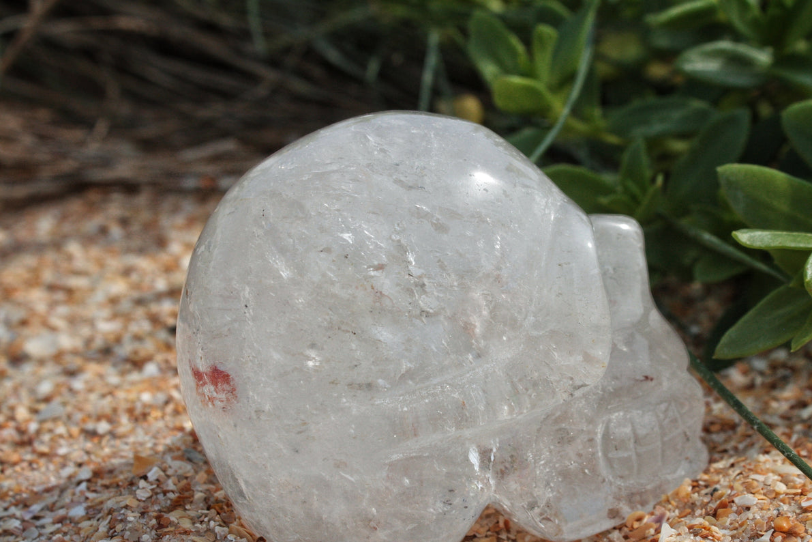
1. the depth at the green leaf at pixel column 785, row 201 in m? No need to be exact. Leave out the unit.
0.29
2. What distance is there between the clear quartz skull at pixel column 425, row 345 and the green leaf at pixel column 785, row 201 in m? No need to be exact. Leave out the unit.
0.09
3. How far is the clear quartz skull at pixel column 425, row 345 from me, looking through this camera in m? No need to be exact. Leave out the unit.
0.25
